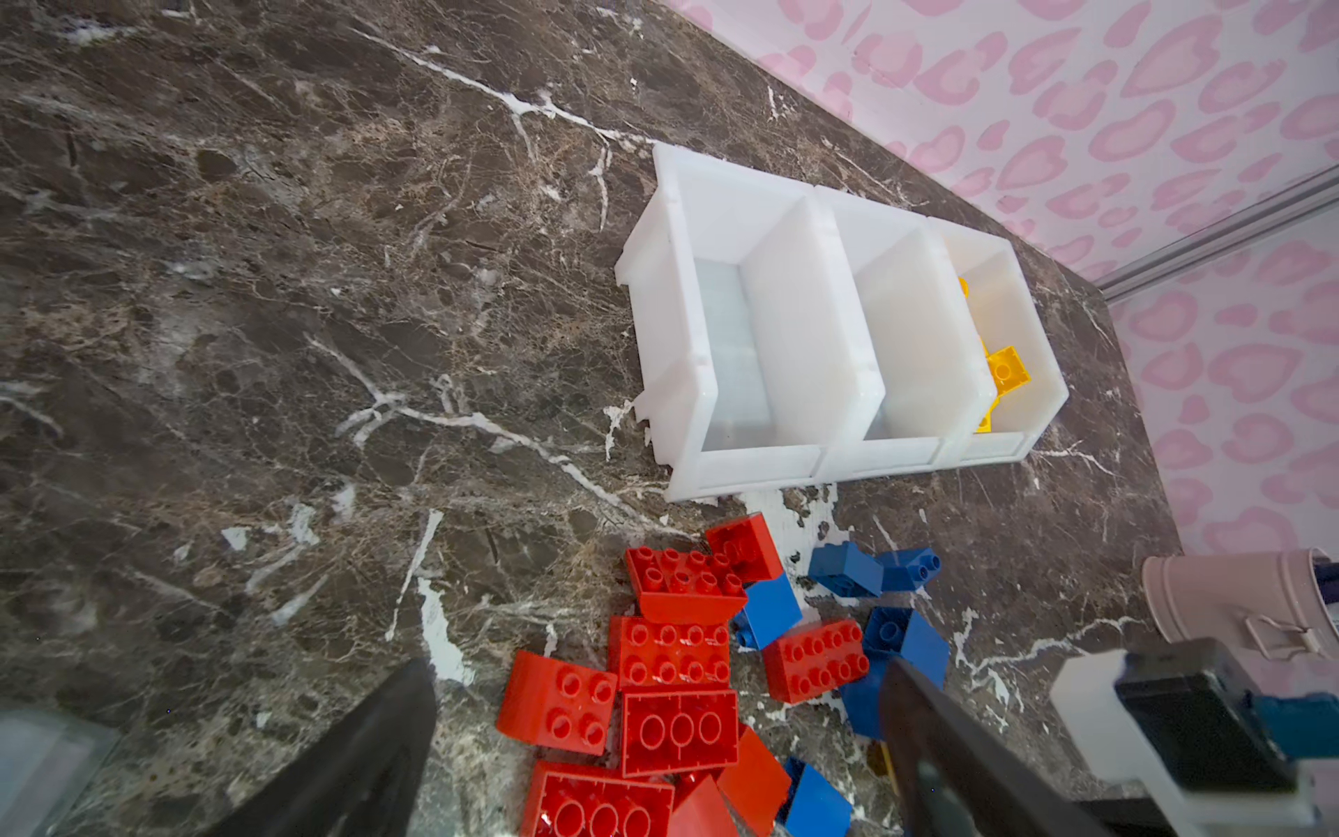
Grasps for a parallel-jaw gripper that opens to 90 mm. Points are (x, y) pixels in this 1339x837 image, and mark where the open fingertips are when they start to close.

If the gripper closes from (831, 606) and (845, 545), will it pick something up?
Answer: Yes

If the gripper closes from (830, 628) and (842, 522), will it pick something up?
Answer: Yes

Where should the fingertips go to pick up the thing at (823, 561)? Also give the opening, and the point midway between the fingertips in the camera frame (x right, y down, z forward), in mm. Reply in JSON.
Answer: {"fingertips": [[833, 603], [838, 541]], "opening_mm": 39, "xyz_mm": [123, 98, 317]}

